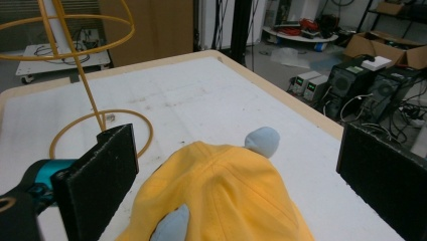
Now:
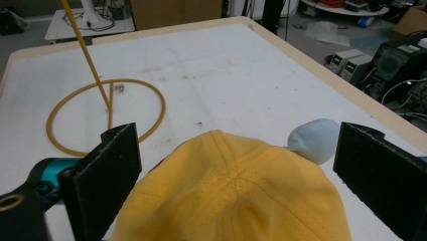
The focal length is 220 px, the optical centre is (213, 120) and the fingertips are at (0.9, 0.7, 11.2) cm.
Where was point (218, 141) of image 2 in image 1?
[199, 146]
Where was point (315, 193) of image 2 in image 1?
[263, 172]
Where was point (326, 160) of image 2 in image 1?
[272, 154]
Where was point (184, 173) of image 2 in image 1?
[178, 170]
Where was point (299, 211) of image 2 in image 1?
[254, 185]
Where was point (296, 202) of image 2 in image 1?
[252, 179]
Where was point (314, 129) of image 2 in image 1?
[259, 133]
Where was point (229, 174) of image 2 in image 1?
[208, 162]
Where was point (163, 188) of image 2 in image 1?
[165, 181]
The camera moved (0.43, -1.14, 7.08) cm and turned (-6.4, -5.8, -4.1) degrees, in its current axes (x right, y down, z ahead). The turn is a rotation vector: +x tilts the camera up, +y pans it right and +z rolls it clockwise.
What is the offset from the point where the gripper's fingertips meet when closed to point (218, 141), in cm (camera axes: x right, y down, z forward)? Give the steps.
In image 1: (199, 146)
Lens distortion: small
Corrected for the turn = (199, 146) rotated by (6.4, 5.8, 4.1) degrees = (220, 121)
Parallax in y = 121 - 141 = -20 px
Pixels from centre = 121 - 120 = 1 px
Depth = (focal length * move down - pixels from centre * move ahead) / parallax = (220 * (-1.14) - 1 * 7.08) / (-20) = (-250.8 - 7.08) / (-20) = -257.88 / (-20) = 12.9 cm
Right of the camera = (x - centre x) * depth / focal length = (218 - 213) * 12.9 / 220 = 0.3 cm
Down from the camera = (y - centre y) * depth / focal length = (141 - 120) * 12.9 / 220 = 1.2 cm
Offset = (right, down, depth) - fingertips = (0.3, 1.2, 12.9) - (0.9, 0.7, 11.2) = (-0.6, 0.5, 1.7) cm
Between the fingers? maybe
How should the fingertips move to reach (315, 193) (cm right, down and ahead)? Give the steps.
In image 1: (263, 172)
Lens distortion: small
Corrected for the turn = (263, 172) rotated by (6.4, 5.8, 4.1) degrees = (283, 152)
Parallax in y = 152 - 193 = -41 px
Pixels from centre = 152 - 120 = 32 px
Depth = (focal length * move down - pixels from centre * move ahead) / parallax = (220 * (-1.14) - 32 * 7.08) / (-41) = (-250.8 - 226.56) / (-41) = -477.36 / (-41) = 11.6 cm
Right of the camera = (x - centre x) * depth / focal length = (315 - 213) * 11.6 / 220 = 5.4 cm
Down from the camera = (y - centre y) * depth / focal length = (193 - 120) * 11.6 / 220 = 3.8 cm
Offset = (right, down, depth) - fingertips = (5.4, 3.8, 11.6) - (0.9, 0.7, 11.2) = (4.5, 3.1, 0.4) cm
Between the fingers? no
